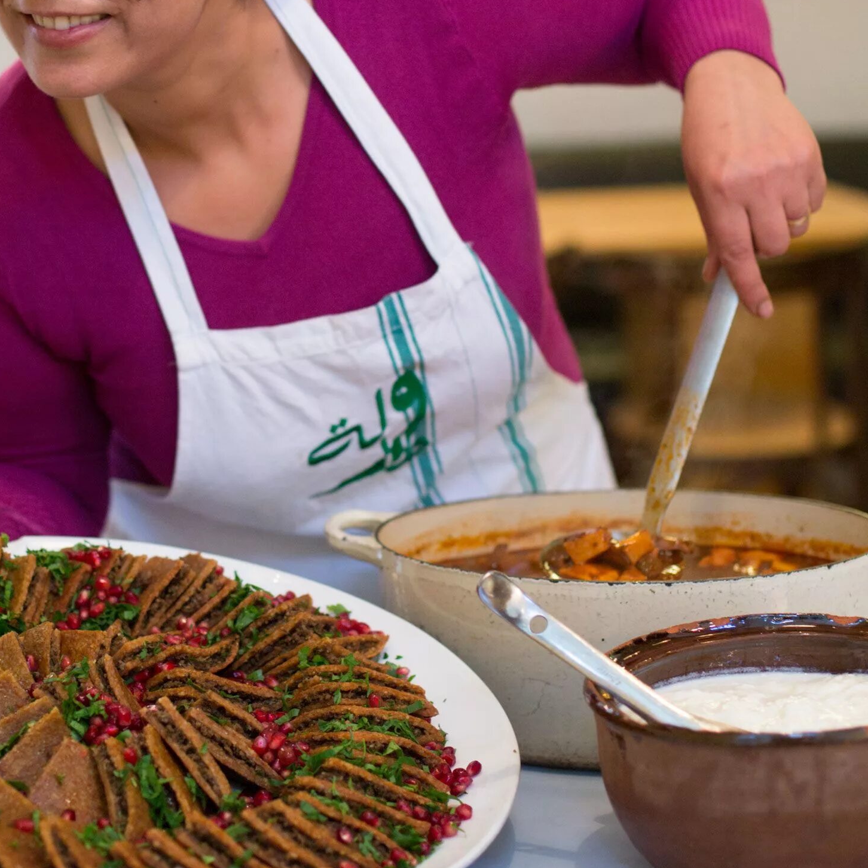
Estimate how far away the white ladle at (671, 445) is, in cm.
146.9
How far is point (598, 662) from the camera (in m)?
1.083
